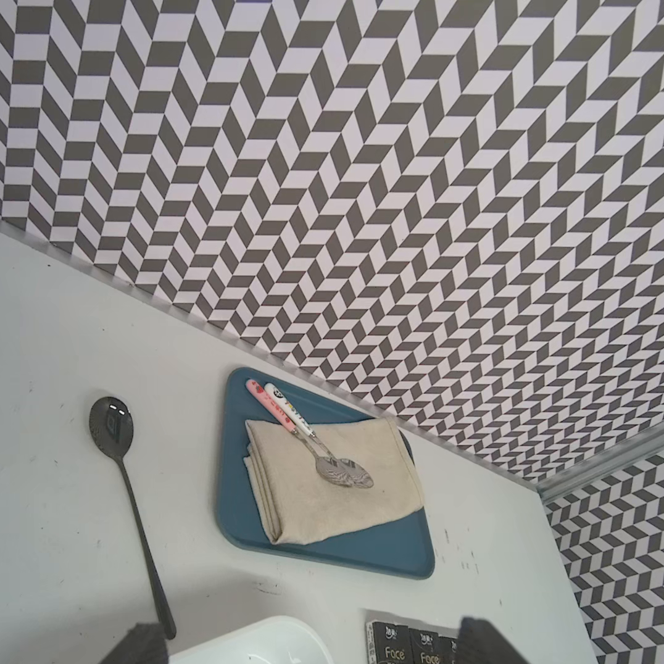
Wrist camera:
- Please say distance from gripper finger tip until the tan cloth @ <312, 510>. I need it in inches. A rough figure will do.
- 15 inches
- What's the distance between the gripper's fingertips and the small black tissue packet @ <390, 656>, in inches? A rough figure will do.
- 16 inches
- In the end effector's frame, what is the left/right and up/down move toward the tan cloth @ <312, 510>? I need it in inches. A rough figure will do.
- 1 inch to the right, then 9 inches down
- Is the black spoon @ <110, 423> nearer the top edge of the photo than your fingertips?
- yes
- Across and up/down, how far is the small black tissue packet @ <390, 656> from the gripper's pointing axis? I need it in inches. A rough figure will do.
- 4 inches to the right, then 13 inches down
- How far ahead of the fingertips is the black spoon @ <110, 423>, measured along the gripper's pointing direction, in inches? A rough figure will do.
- 11 inches
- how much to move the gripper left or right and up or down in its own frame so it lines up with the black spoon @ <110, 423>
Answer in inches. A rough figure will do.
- 7 inches to the left, then 5 inches down
